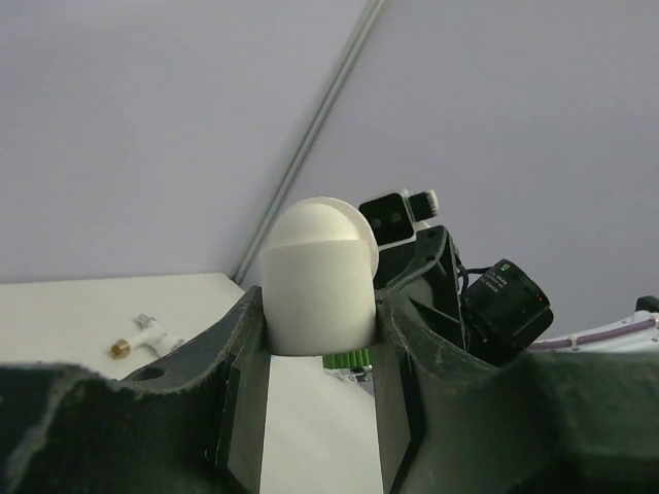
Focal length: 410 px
less depth (the point at (365, 296) vs the point at (624, 197)):
point at (365, 296)
the point at (548, 19) camera distance (cm):
78
depth at the point at (393, 387) (cm):
9
